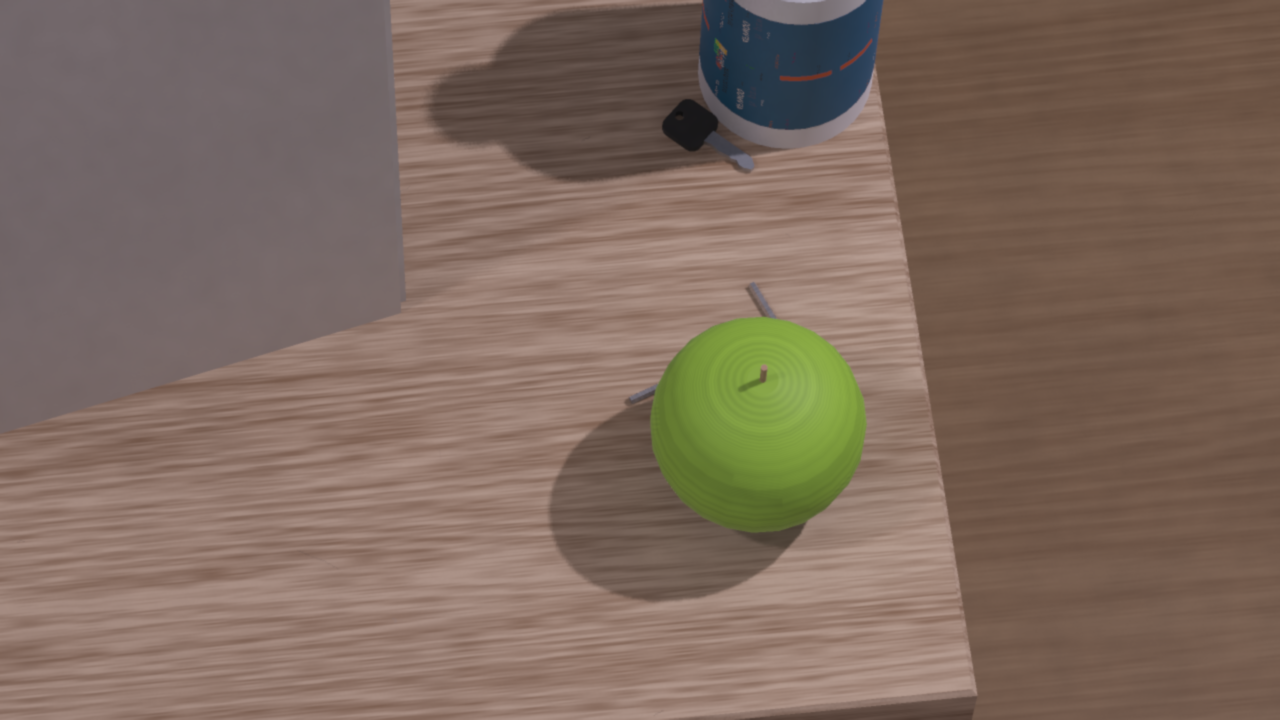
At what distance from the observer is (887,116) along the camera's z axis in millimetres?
2605

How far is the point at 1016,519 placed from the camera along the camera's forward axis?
248.7 centimetres

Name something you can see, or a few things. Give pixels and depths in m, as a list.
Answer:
- key [701, 133]: 1.740 m

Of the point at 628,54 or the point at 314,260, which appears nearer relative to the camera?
the point at 314,260

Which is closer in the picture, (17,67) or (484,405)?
(17,67)

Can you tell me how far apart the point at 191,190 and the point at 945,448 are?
1.004 meters

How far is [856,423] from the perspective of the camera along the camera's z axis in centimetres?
162.7

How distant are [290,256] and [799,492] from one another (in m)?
0.209

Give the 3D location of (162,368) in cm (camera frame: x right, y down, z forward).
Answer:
(-18.3, 0.3, 167.7)

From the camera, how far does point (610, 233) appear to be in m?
1.723

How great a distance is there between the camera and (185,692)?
163.1 cm

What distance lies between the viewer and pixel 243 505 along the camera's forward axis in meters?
1.666

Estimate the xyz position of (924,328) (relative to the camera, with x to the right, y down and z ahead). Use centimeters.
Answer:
(16.5, -1.8, 254.1)

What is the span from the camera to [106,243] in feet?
5.178

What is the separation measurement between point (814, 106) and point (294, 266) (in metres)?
0.220

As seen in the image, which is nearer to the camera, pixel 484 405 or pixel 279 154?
pixel 279 154

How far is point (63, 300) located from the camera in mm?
1604

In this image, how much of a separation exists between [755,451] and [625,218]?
157 mm
